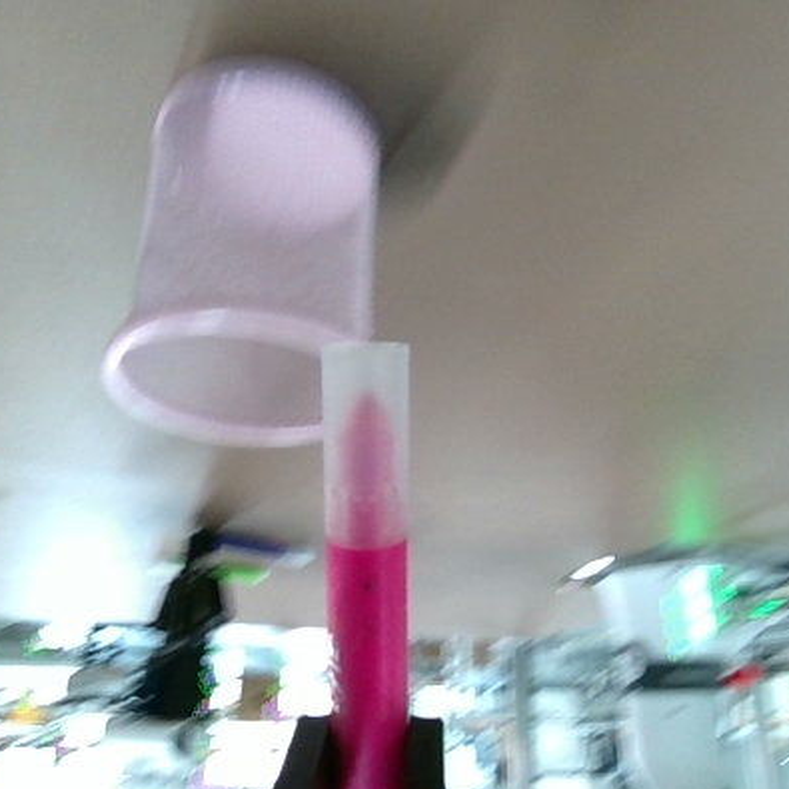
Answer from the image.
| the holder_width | 3 inches |
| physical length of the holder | 5 inches |
